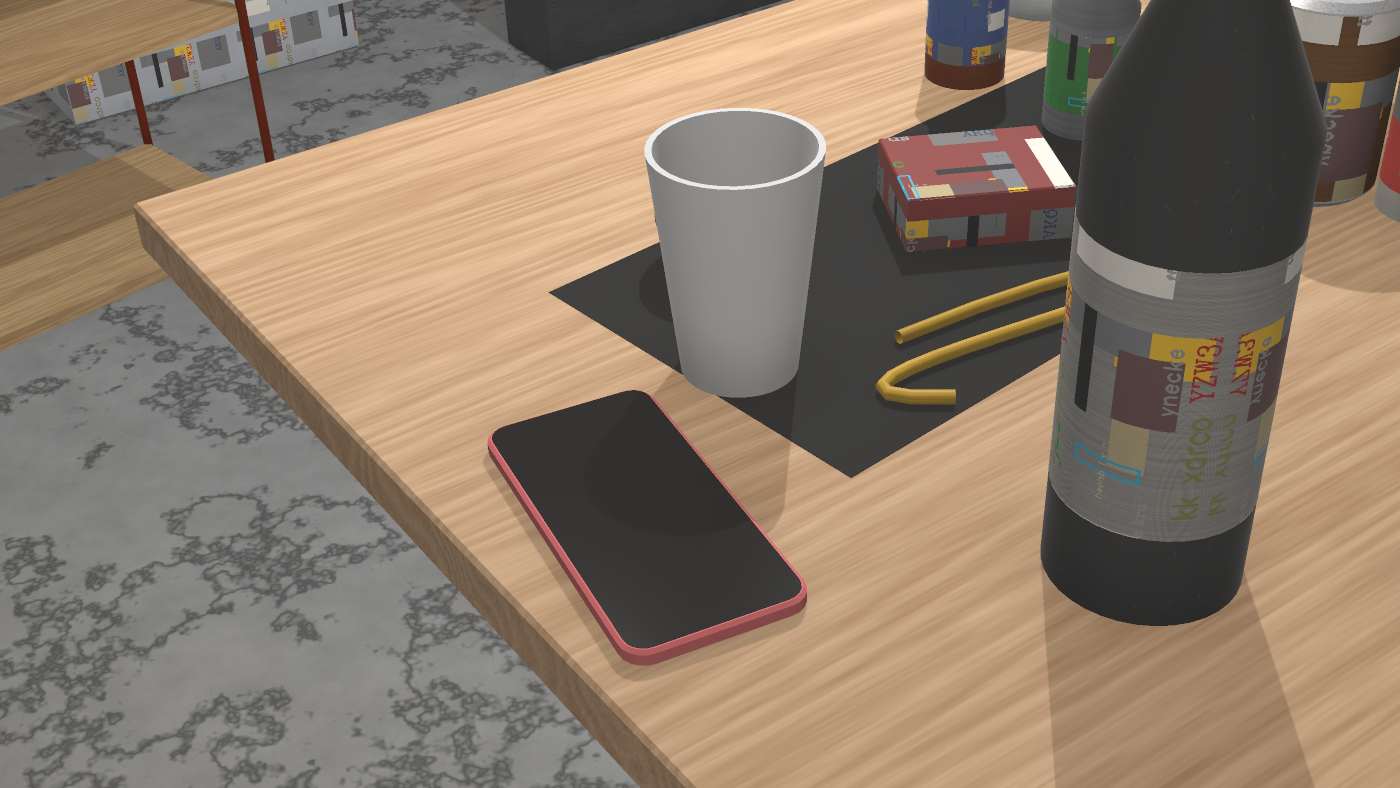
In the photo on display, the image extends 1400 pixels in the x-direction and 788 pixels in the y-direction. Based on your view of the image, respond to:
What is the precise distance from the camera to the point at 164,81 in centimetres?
252.8

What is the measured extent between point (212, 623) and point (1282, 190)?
1.260 meters

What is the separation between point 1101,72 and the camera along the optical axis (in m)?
0.940

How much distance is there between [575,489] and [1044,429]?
0.664ft

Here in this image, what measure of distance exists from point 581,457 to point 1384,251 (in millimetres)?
420

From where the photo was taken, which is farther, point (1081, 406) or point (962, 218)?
point (962, 218)

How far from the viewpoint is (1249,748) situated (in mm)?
587

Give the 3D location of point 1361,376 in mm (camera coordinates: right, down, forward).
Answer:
(292, -8, 767)

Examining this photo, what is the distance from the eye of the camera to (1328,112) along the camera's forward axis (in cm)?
86.0

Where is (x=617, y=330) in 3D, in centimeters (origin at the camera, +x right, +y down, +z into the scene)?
(-3.9, -3.0, 81.6)

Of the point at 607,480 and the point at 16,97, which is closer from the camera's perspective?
the point at 607,480

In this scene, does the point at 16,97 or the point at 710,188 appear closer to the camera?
the point at 710,188

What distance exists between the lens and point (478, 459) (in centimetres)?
73.6

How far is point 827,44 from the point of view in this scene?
1.085 metres

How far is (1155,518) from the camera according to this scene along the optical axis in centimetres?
61.0

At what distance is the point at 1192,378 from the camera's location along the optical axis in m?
0.576

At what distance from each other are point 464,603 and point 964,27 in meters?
0.819
